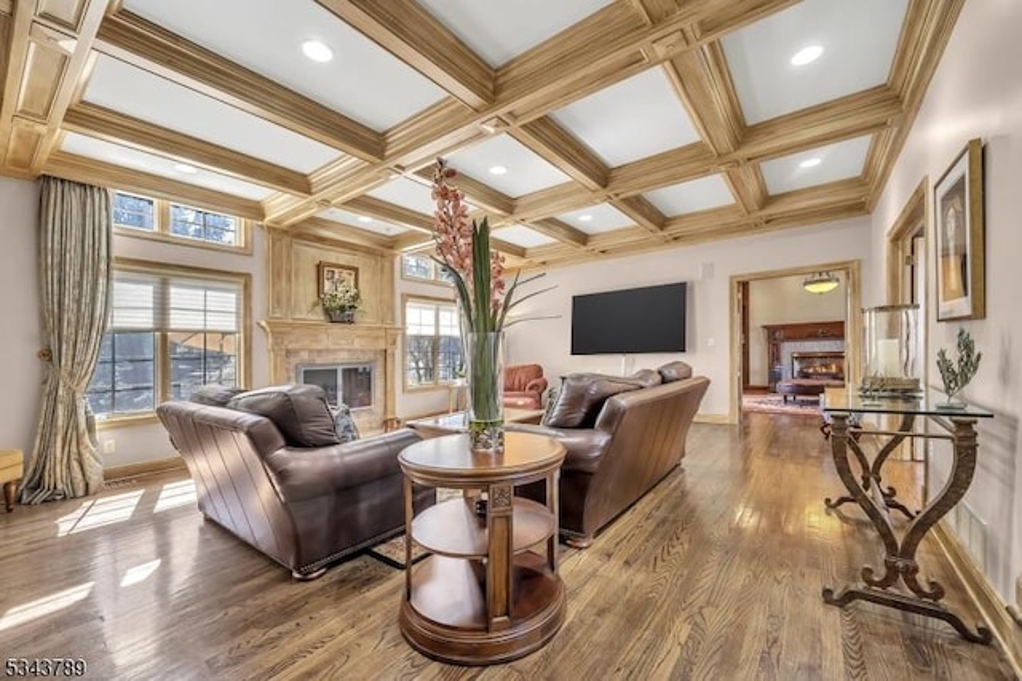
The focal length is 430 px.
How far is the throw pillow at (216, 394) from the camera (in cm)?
247.7
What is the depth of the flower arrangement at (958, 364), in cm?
170.8
